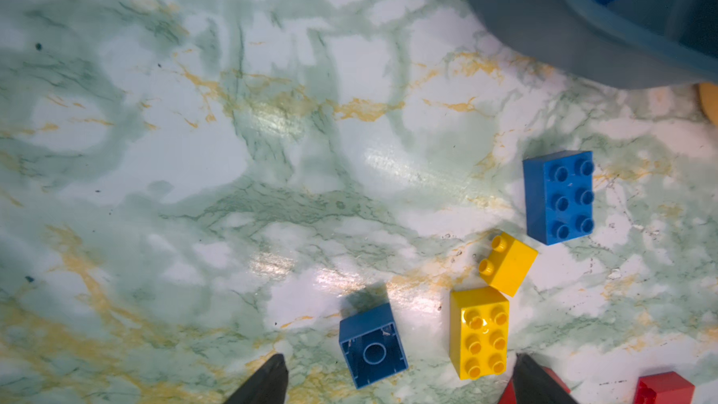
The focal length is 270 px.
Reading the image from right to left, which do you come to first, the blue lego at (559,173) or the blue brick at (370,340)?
the blue lego
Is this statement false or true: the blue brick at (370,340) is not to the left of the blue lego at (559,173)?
false
